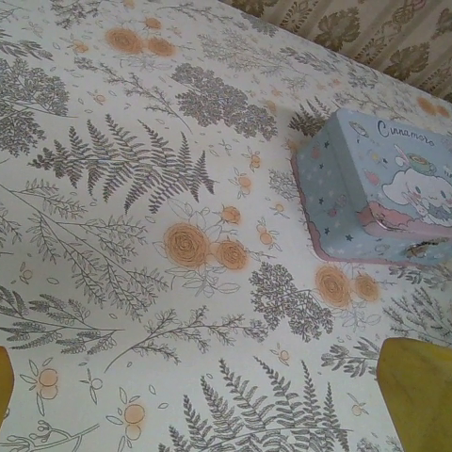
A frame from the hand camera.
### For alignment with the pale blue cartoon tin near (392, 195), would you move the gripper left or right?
right

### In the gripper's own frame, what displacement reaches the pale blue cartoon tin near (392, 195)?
right: 6.8 in, down: 1.6 in, forward: 8.8 in

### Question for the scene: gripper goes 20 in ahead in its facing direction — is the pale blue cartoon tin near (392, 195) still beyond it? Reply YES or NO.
NO

